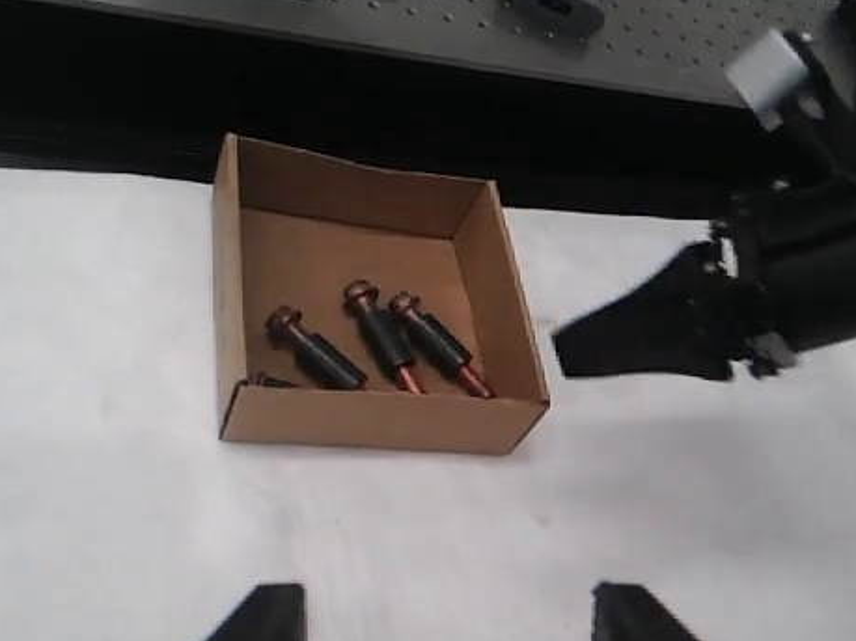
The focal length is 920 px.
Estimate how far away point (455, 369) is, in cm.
48.8
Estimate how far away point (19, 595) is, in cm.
36.4
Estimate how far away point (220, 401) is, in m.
0.425
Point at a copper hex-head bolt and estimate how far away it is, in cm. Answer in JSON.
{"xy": [429, 336], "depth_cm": 48.8}
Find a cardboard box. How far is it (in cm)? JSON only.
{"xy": [304, 224], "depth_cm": 52.1}
